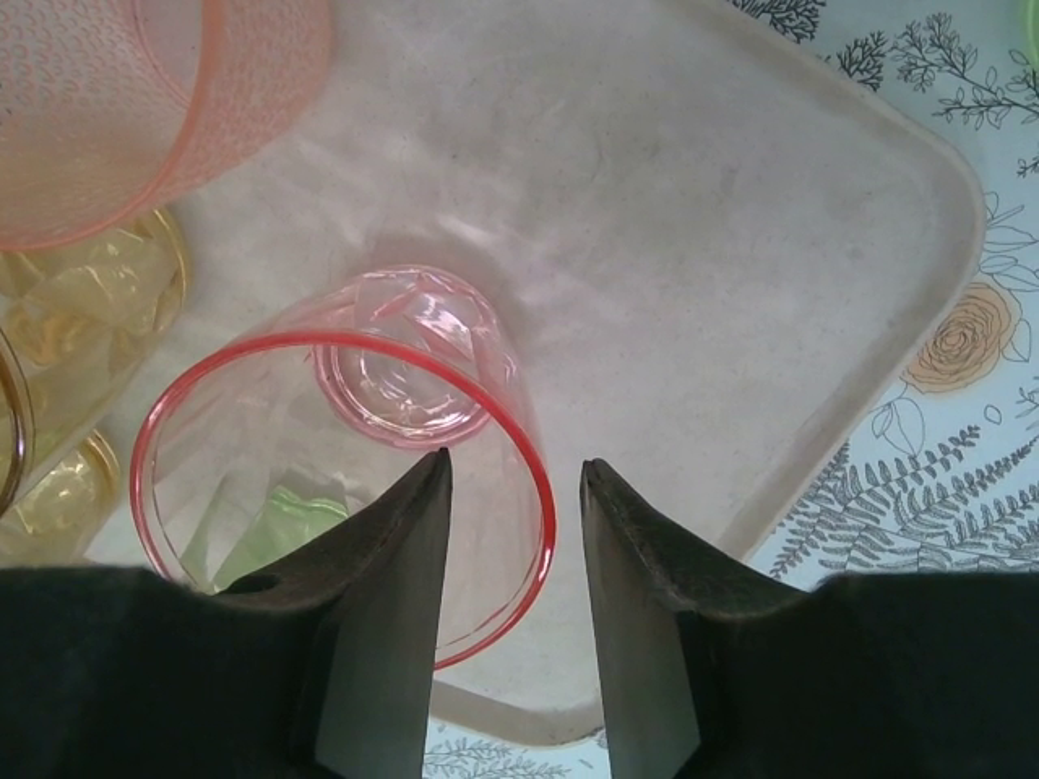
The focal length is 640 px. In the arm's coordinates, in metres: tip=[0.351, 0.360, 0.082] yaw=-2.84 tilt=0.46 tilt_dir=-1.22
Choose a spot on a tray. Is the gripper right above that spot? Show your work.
Tray: at (711, 242)
Going straight down, the gripper lands at: (523, 368)
Offset right in the image ≈ 0.056 m
Offset up in the image ≈ 0.041 m
Image right, in the arm's axes = (cos(yaw), sin(yaw)) = (cos(-2.84), sin(-2.84)) = (-0.955, -0.297)
Image up, in the arm's axes = (-sin(yaw), cos(yaw)) = (0.297, -0.955)
Move = offset right · image right + offset up · image up = 0.056 · (-0.955, -0.297) + 0.041 · (0.297, -0.955) = (-0.041, -0.056) m
Goal = tip + move = (0.351, 0.360) + (-0.041, -0.056) = (0.310, 0.304) m
Length of the move = √((-0.041)² + (-0.056)²) = 0.069 m
Lined up (within 0.02 m)? 0.069 ≥ 0.02, so no
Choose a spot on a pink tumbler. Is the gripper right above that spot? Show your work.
Pink tumbler: at (135, 98)
Going straight down, the gripper lands at: (523, 368)
Offset right in the image ≈ -0.108 m
Offset up in the image ≈ 0.081 m
Image right, in the arm's axes = (cos(yaw), sin(yaw)) = (cos(-2.84), sin(-2.84)) = (-0.955, -0.297)
Image up, in the arm's axes = (-sin(yaw), cos(yaw)) = (0.297, -0.955)
Move = offset right · image right + offset up · image up = -0.108 · (-0.955, -0.297) + 0.081 · (0.297, -0.955) = (0.127, -0.045) m
Goal = tip + move = (0.351, 0.360) + (0.127, -0.045) = (0.478, 0.315) m
Length of the move = √(0.127² + (-0.045)²) = 0.135 m
Lined up (within 0.02 m)? 0.135 ≥ 0.02, so no
